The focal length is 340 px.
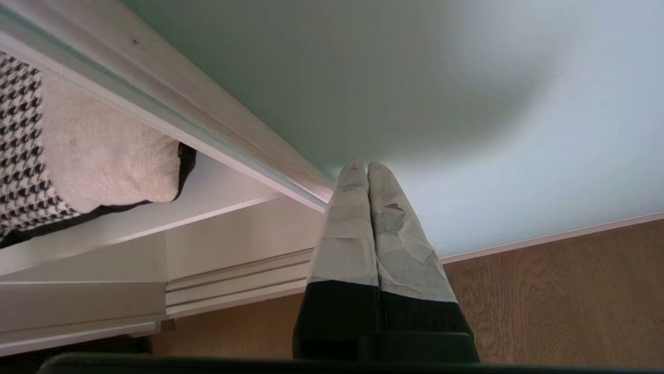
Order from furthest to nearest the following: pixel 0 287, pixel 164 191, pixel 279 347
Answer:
pixel 279 347
pixel 0 287
pixel 164 191

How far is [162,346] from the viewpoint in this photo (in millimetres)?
1004

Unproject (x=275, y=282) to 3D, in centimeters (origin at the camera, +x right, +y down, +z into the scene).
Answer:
(-15.6, 25.1, 88.9)

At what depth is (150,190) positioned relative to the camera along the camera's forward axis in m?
0.361

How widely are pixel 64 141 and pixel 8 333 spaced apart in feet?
1.604

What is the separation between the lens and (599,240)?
819 millimetres

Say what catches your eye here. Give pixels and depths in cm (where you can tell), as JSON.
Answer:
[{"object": "cushion", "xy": [78, 155], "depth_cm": 37.4}, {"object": "door glass", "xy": [466, 103]}]

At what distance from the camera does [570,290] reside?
804 mm

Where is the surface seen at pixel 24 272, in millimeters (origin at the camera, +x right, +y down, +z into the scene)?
(-597, 162, 635)

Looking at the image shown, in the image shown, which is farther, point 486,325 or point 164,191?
point 486,325

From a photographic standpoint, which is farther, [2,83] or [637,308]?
[637,308]

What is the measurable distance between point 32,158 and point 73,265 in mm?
435

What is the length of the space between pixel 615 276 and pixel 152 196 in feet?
3.280

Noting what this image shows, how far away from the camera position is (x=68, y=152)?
1.240ft

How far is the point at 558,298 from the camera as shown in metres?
0.804

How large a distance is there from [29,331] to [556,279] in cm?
115.8

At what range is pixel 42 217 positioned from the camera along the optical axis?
42.9cm

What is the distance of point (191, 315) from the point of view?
3.303 ft
